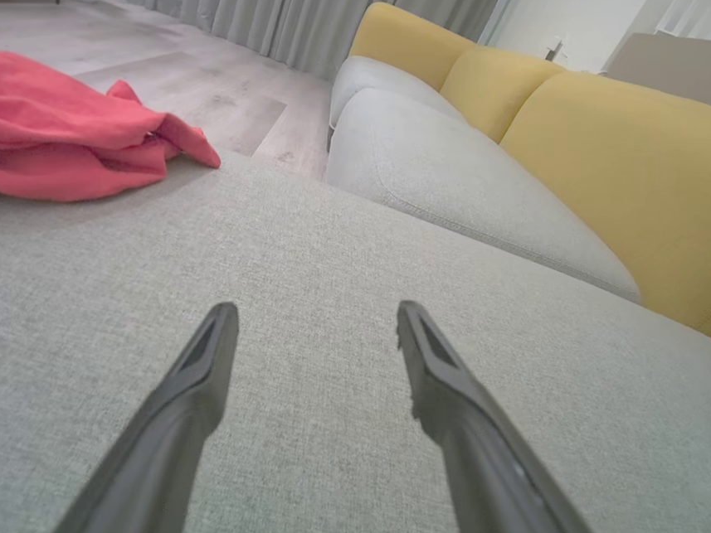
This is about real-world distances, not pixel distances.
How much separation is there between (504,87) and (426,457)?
1.891m

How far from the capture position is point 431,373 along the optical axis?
0.265ft

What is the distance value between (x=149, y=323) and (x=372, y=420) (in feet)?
0.398

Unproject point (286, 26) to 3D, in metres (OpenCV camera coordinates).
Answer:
(-0.563, -1.964, 3.316)

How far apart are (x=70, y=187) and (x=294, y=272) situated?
0.481 feet

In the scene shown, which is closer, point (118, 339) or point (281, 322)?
point (118, 339)

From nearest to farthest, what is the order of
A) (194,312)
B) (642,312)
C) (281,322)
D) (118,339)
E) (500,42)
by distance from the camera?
1. (118,339)
2. (194,312)
3. (281,322)
4. (642,312)
5. (500,42)

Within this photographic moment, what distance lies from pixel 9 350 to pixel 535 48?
2836mm

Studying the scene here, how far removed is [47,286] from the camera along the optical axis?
18.4 cm

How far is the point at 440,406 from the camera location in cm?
8.0

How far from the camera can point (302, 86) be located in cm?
286.8

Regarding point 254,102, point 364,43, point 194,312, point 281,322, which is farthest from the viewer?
point 364,43

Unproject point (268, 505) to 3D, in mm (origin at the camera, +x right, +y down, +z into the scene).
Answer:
(-34, 95, 153)

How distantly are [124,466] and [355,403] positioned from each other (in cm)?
15.6

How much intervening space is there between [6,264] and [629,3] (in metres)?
2.279

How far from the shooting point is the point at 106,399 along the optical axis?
0.156 meters

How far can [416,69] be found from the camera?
266.1 centimetres

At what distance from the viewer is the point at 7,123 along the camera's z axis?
19.5cm

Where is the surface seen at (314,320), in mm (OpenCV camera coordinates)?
(-24, 32, 240)

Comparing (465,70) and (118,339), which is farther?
(465,70)

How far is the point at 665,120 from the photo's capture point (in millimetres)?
958

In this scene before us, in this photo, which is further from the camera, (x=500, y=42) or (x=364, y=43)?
(x=500, y=42)

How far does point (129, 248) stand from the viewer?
22.6 cm
